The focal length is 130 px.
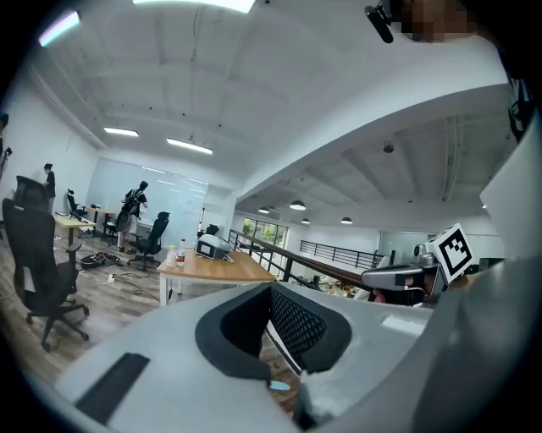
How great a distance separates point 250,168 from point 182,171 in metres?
2.280

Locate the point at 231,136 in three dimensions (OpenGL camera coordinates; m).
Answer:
(-1.159, 2.402, -3.313)

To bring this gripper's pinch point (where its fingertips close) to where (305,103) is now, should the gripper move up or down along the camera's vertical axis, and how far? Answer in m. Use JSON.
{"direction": "up", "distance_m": 2.005}

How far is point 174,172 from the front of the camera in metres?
3.492

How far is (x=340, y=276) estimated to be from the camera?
0.828 m

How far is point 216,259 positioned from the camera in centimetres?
132.9

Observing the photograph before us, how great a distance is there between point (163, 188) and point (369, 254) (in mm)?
8835

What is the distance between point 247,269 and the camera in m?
1.274

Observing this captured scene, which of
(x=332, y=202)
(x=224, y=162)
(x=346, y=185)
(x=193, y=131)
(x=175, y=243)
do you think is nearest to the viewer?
(x=193, y=131)

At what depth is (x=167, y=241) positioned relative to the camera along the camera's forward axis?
3.387m

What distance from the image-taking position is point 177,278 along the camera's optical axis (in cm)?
79.9

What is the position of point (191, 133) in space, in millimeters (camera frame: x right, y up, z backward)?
(-2459, 2640, -3176)

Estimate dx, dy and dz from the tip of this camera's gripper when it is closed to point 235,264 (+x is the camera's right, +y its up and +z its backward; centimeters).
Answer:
(-39.7, -46.4, -123.6)

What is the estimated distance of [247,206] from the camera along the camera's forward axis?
7098 millimetres

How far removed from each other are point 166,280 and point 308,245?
847.1 centimetres

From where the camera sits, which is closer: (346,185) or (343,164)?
(343,164)

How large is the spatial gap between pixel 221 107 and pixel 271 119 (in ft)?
4.133

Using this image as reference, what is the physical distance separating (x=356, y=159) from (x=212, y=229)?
18.876 ft

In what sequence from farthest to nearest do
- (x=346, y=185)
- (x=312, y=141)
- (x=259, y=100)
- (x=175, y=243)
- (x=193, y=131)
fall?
(x=346, y=185) → (x=175, y=243) → (x=193, y=131) → (x=259, y=100) → (x=312, y=141)

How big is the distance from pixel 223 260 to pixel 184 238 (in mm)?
3221

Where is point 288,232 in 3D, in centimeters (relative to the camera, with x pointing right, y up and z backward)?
(109.9, -91.4, -801.1)

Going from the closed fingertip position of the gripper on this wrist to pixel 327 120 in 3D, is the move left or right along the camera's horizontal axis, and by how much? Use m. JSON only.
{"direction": "right", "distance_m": 0.648}

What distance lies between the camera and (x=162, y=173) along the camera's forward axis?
3315mm

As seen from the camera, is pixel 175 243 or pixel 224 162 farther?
pixel 224 162

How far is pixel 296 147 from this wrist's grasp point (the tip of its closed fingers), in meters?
1.933

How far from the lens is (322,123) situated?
4.213 ft

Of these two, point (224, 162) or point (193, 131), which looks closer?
point (193, 131)
